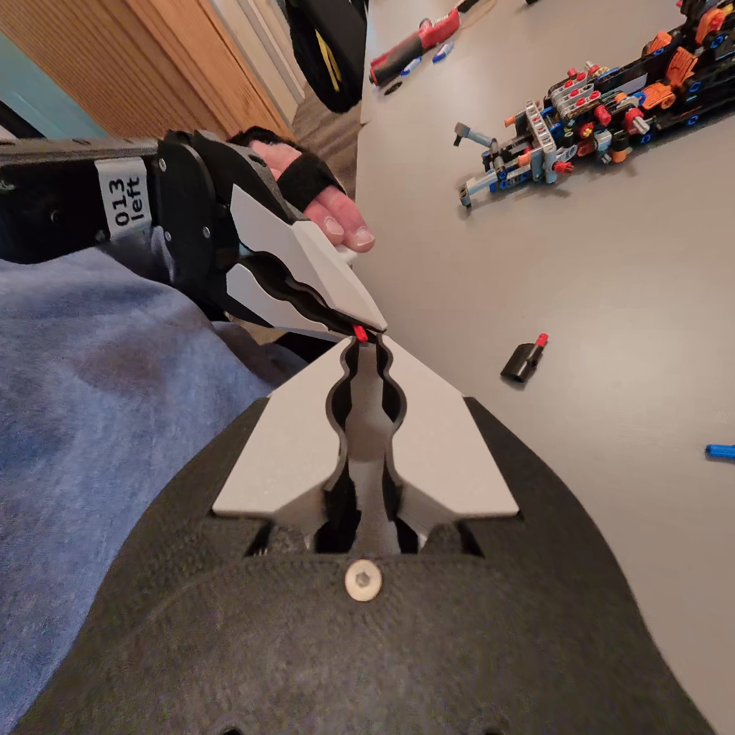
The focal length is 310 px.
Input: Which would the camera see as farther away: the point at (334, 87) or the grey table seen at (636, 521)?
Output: The point at (334, 87).
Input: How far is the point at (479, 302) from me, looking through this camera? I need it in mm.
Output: ~222 mm.
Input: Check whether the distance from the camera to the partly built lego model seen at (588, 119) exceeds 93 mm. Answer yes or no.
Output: Yes.
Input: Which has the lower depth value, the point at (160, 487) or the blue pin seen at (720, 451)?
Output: The blue pin seen at (720, 451).
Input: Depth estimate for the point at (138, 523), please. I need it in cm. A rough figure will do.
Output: ~6 cm.
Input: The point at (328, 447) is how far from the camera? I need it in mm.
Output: ~78 mm.
